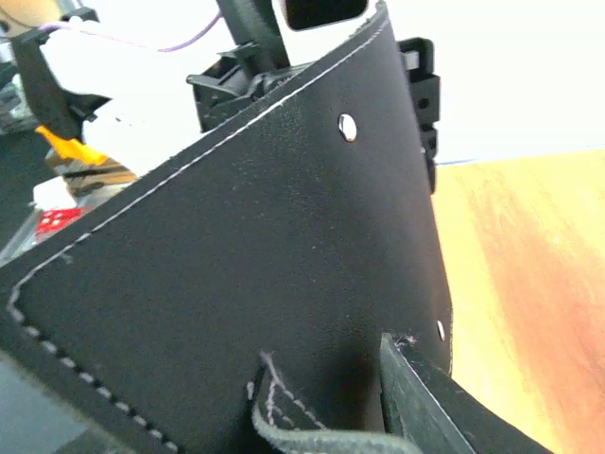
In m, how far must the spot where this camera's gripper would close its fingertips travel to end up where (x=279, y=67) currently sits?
0.237

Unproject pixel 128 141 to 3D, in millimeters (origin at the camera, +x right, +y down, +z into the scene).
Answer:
(-199, -96, 428)

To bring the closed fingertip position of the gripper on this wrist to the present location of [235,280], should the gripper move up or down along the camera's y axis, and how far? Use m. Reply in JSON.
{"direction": "up", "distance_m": 0.023}

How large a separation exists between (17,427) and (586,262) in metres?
0.780

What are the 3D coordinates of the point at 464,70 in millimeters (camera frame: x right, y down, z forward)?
(285, -266, 637)

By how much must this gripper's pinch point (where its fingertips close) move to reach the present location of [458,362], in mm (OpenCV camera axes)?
(188, 130, 341)

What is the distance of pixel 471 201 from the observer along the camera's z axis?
615 millimetres

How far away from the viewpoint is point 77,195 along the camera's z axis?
819mm

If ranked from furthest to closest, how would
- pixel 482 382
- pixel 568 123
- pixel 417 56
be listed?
1. pixel 568 123
2. pixel 482 382
3. pixel 417 56

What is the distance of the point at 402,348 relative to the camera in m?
0.083

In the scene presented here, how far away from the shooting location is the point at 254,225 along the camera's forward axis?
0.077m

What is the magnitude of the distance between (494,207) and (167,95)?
515mm

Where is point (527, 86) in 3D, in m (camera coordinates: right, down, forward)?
(0.404, -0.244, 0.652)

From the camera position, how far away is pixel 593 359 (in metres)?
0.412

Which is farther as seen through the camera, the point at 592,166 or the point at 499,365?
the point at 592,166

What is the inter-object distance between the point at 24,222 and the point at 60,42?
0.588 metres

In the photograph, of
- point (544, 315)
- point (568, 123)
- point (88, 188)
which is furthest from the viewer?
point (88, 188)

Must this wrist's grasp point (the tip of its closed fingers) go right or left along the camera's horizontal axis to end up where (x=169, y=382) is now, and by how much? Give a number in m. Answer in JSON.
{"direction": "left", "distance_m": 0.022}

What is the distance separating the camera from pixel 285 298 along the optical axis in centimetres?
8.4

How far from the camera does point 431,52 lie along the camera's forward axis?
0.203 meters

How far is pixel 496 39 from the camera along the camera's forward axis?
1.966 feet

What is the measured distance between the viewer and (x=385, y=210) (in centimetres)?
11.0

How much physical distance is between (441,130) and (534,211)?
235mm

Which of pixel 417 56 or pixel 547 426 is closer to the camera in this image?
pixel 417 56

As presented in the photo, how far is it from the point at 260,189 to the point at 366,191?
0.037 metres

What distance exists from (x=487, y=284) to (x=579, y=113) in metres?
0.430

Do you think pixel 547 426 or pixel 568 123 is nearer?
pixel 547 426
